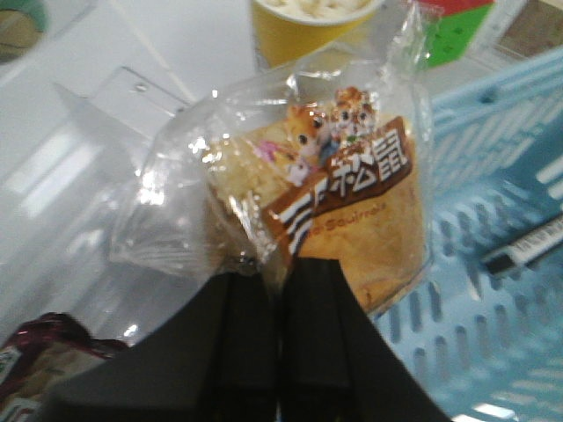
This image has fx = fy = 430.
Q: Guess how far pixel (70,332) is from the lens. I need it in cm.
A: 28.4
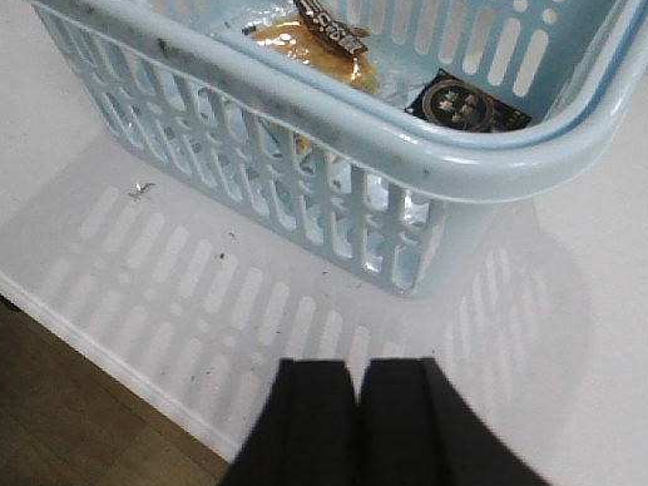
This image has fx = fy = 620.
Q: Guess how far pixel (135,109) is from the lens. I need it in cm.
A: 36.0
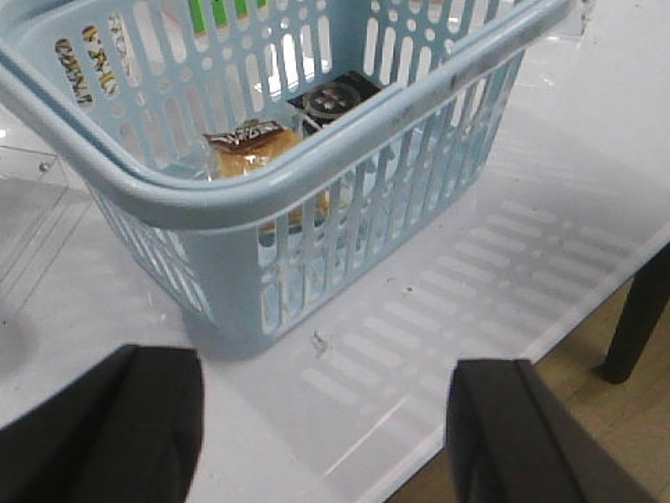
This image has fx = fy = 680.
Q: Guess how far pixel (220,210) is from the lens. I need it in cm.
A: 28.9
